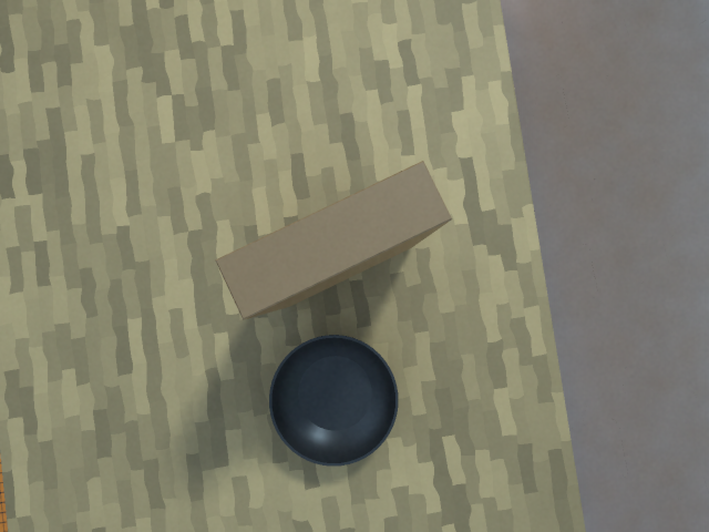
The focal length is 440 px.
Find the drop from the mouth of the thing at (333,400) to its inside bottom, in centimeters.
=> roughly 2.5 centimeters
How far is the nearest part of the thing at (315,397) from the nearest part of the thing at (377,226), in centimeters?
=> roughly 3.4 centimeters
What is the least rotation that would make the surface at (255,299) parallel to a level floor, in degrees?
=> roughly 0°
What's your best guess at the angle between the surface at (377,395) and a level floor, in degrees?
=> roughly 32°
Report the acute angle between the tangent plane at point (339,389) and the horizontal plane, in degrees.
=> roughly 0°
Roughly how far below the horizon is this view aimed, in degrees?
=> roughly 87°
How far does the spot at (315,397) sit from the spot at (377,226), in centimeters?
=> roughly 22.0 centimeters
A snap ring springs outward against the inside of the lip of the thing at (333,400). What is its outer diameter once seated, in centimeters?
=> roughly 10.6 centimeters
